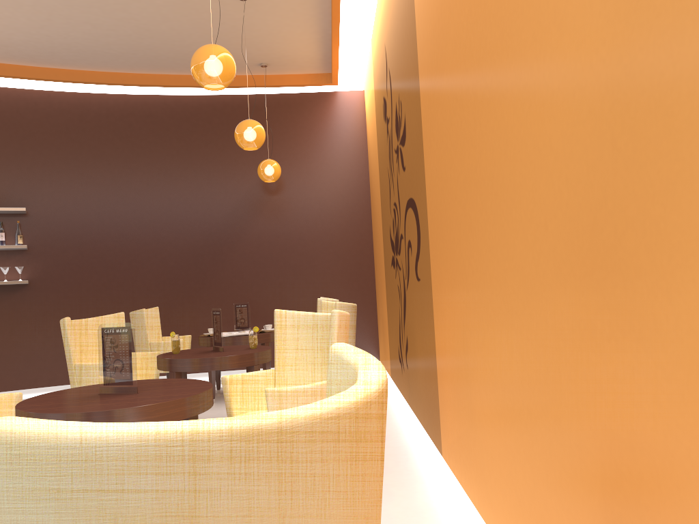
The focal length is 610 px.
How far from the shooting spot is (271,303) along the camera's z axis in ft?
26.6

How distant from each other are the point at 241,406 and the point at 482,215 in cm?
179

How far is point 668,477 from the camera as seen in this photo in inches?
43.2

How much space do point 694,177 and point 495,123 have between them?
3.78ft

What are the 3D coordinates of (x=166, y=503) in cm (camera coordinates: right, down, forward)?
(-18, 24, 61)

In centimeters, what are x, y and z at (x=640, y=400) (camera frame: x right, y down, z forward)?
(57, 27, 118)

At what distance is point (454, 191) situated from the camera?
2.79 m

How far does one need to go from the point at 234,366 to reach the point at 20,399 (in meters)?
1.51

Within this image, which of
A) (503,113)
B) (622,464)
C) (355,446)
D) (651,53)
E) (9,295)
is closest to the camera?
(355,446)

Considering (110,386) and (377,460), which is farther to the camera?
(110,386)

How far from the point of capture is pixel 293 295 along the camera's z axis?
8.13m

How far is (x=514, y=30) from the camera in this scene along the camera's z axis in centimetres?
182

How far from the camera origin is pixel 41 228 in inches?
295

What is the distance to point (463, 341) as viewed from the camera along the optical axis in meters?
2.78

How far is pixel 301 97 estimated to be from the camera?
8262 mm

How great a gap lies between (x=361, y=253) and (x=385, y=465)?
183 inches

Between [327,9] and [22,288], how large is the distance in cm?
490

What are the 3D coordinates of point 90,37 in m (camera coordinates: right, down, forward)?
(-2.83, -2.46, 6.61)

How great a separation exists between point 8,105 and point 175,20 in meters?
2.69

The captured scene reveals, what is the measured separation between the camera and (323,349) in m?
3.36

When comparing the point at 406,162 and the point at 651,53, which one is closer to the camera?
the point at 651,53

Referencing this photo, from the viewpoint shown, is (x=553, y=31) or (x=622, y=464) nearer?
(x=622, y=464)

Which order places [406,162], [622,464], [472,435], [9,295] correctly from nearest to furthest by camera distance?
[622,464] < [472,435] < [406,162] < [9,295]
